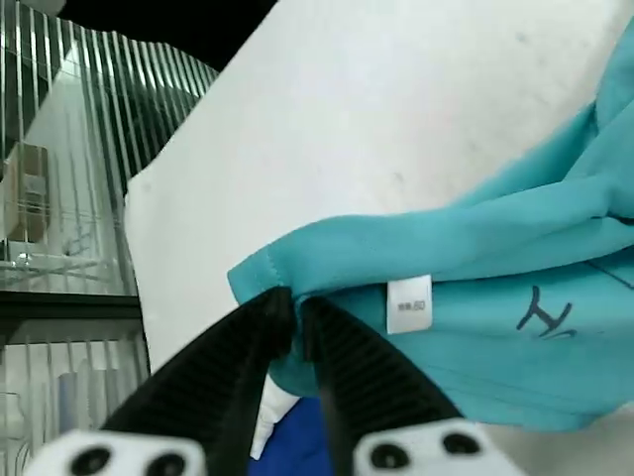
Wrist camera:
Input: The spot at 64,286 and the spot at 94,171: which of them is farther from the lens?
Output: The spot at 94,171.
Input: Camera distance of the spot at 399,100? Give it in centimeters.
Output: ~37.1 centimetres.
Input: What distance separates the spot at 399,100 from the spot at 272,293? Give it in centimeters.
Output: ~28.6 centimetres.
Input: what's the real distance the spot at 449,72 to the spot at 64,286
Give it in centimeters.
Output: ~61.6 centimetres.
